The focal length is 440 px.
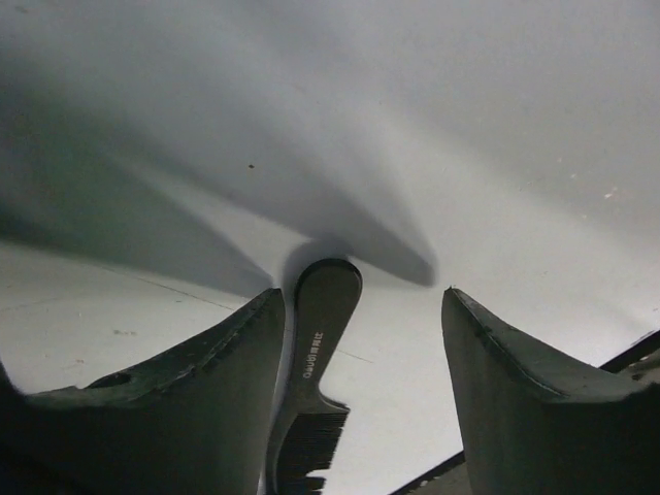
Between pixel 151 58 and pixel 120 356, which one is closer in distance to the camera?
pixel 151 58

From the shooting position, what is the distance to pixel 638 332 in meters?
0.173

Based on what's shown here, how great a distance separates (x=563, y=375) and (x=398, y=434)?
0.167 m

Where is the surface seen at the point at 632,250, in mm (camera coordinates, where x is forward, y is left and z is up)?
(143, -103, -1)

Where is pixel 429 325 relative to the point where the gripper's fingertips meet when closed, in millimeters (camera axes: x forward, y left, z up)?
(17, -26, -12)

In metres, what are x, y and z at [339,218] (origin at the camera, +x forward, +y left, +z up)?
(0.132, -0.003, 0.009)

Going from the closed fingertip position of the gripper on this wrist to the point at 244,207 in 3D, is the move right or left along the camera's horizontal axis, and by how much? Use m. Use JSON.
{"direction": "left", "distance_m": 0.036}

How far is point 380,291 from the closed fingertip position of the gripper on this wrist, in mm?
8

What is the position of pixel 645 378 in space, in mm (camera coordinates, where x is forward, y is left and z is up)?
(194, -147, -61)

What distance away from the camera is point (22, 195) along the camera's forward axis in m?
0.125

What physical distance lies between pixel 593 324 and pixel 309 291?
0.377 feet

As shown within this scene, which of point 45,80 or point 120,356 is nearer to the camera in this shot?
point 45,80

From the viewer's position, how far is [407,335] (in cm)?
17.0

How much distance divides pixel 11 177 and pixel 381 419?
0.568 ft

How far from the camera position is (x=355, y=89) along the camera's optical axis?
10.6cm

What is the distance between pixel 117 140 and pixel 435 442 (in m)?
0.207

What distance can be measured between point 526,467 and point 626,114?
94 millimetres

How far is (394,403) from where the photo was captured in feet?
0.667

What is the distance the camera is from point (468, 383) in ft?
0.367

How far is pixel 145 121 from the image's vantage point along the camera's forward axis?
0.112m

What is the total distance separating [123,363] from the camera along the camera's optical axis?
176 mm

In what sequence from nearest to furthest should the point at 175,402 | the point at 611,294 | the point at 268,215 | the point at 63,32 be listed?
the point at 175,402
the point at 63,32
the point at 268,215
the point at 611,294

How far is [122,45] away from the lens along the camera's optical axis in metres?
0.100

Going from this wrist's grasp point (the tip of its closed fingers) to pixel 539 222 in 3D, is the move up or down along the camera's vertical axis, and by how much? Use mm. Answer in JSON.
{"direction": "up", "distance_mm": 26}

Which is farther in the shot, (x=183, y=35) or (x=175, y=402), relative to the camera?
(x=183, y=35)

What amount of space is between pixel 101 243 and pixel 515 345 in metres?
0.118

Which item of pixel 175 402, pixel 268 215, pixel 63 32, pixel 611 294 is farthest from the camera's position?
pixel 611 294
